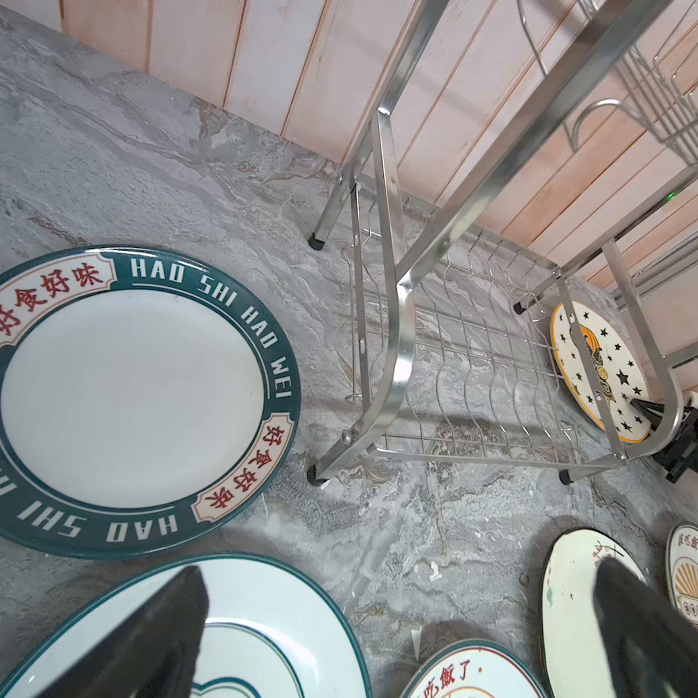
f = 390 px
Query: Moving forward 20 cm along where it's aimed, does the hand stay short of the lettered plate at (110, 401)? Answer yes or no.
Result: no
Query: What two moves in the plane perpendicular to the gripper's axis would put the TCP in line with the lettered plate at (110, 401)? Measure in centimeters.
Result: left by 18.7 cm; down by 4.9 cm
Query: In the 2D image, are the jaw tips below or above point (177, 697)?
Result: above
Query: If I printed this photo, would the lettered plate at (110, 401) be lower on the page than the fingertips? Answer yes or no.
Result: no
